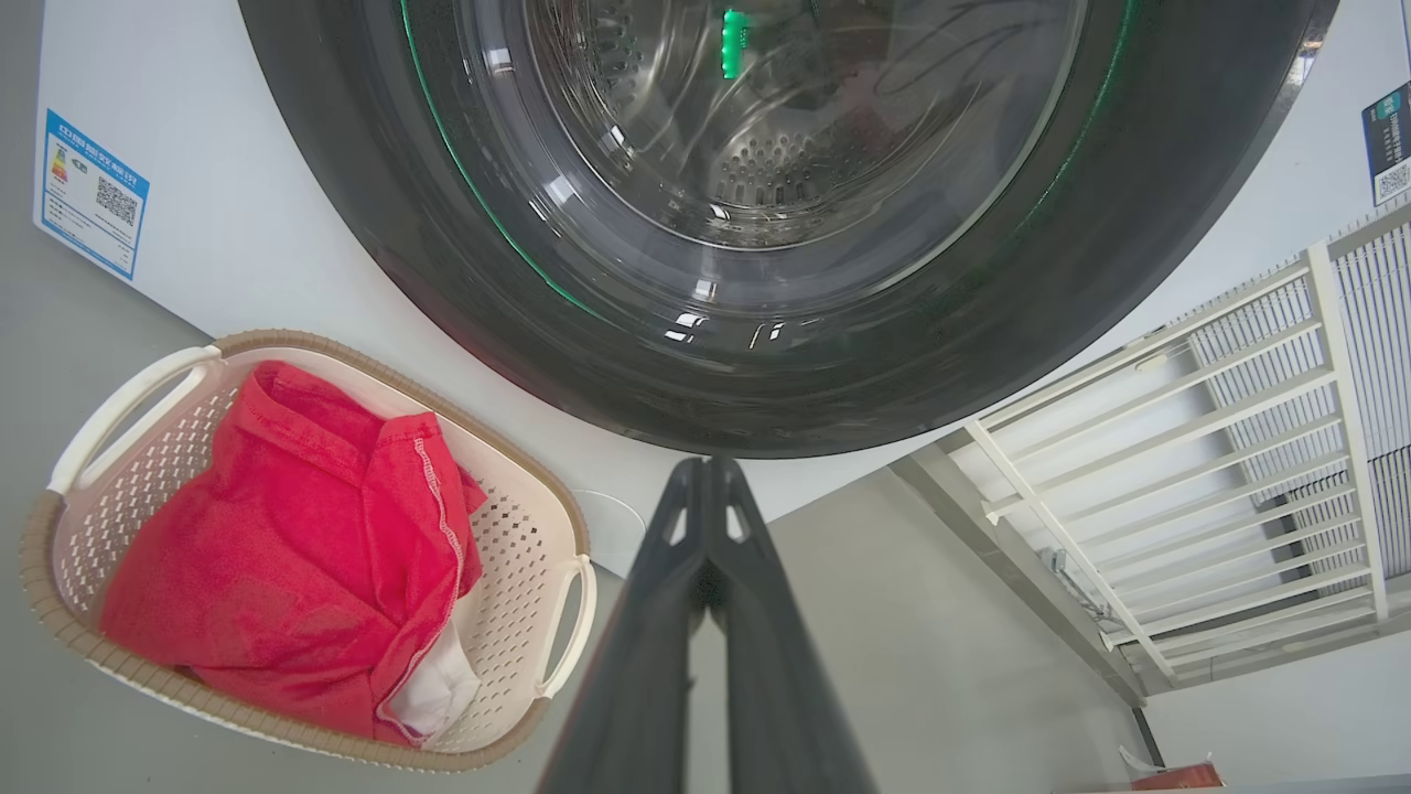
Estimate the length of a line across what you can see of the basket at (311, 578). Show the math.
Actual span ~ 23.3 cm
Edge pixels: (236, 730), (411, 380)
Apparent span = sqrt((411 - 236)**2 + (730 - 380)**2) = 391 px
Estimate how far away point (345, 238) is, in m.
0.354
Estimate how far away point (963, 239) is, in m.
0.304
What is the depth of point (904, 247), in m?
0.330
